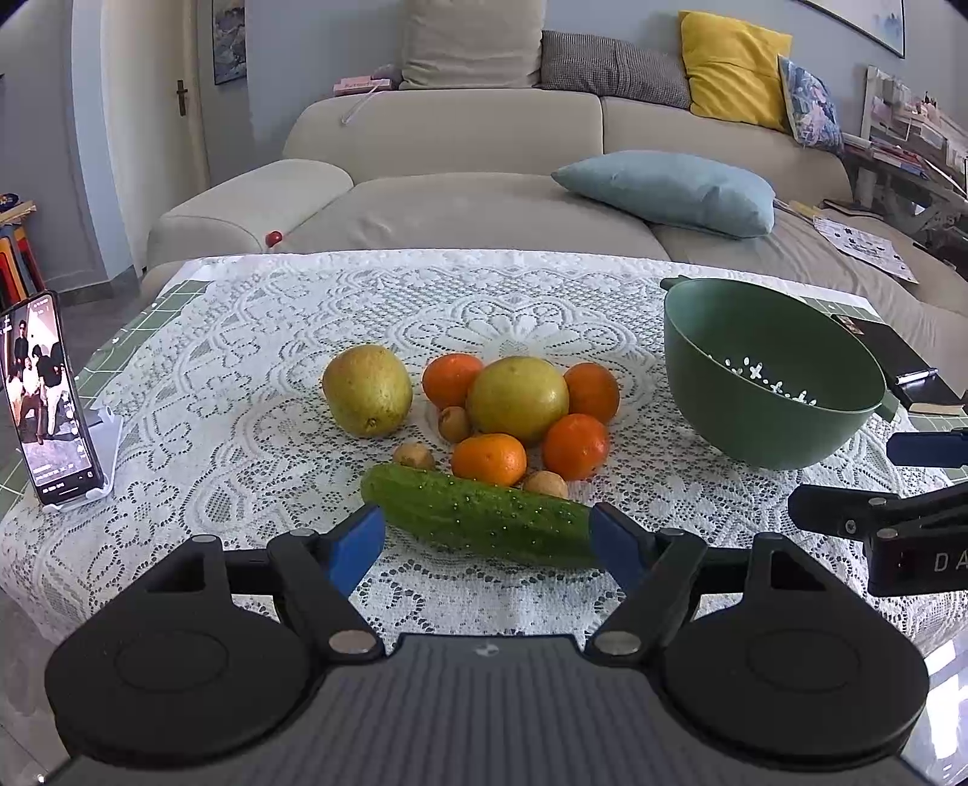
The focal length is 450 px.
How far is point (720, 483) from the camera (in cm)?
28.2
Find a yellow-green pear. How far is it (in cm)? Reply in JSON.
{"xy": [367, 390], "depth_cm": 28.5}
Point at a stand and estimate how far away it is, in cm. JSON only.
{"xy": [105, 444], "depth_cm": 29.2}
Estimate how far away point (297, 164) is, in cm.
106.0
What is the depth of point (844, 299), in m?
0.58
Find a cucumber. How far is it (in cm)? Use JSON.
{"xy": [484, 514], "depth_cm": 22.6}
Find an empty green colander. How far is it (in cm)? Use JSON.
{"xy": [769, 375], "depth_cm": 37.4}
